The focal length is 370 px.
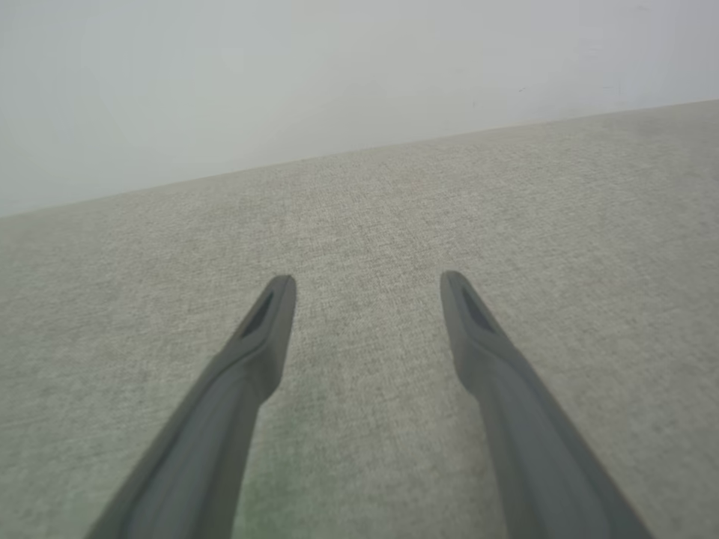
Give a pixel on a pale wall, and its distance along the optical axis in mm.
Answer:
(283, 90), 441 mm

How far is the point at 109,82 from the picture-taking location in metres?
0.412

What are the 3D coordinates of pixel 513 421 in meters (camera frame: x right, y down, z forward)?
(0.028, 0.027, 0.064)

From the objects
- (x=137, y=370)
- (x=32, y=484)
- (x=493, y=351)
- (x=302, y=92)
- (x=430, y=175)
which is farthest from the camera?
(x=302, y=92)

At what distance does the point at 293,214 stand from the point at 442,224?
8.6 cm

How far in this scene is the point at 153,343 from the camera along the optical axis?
14.5 cm

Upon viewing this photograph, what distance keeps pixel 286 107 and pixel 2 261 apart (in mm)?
330

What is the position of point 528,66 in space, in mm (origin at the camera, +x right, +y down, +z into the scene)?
(227, -275, 465)

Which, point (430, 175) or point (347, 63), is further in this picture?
point (347, 63)

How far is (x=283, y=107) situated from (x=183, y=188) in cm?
22.4

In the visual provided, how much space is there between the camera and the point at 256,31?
1.320 ft

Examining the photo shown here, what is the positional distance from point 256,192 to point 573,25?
18.92 inches

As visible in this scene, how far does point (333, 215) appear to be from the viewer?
206 mm

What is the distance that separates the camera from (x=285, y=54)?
41.8 cm

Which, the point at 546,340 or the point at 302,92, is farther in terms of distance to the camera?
the point at 302,92

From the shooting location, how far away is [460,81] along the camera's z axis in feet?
1.524

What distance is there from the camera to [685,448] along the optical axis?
9.1cm

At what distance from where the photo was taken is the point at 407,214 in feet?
0.646
